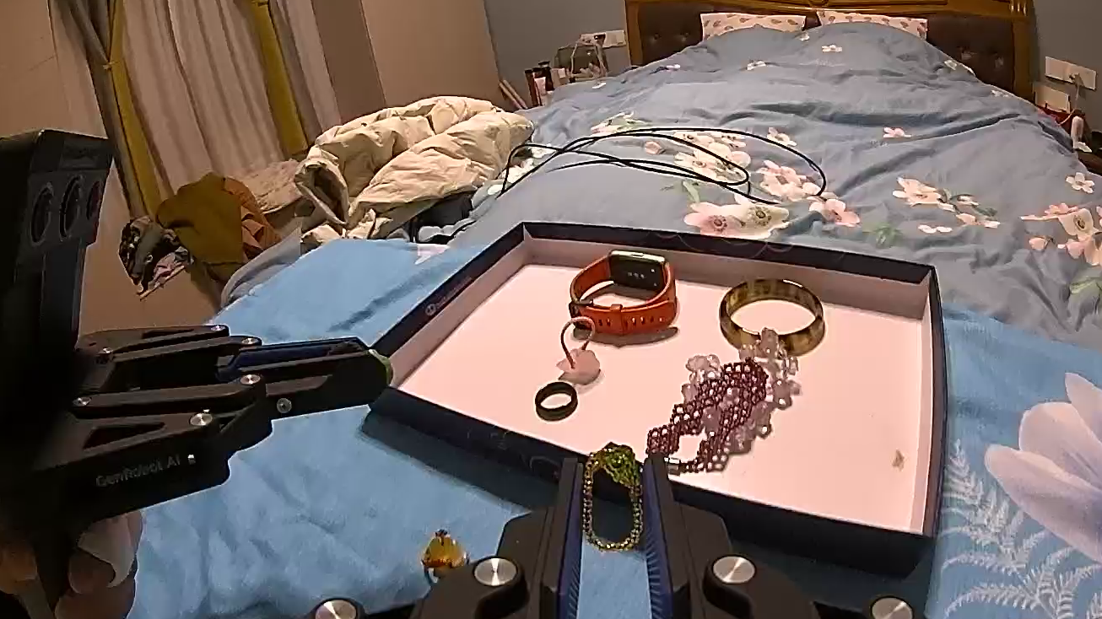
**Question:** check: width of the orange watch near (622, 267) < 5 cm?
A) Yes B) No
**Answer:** B

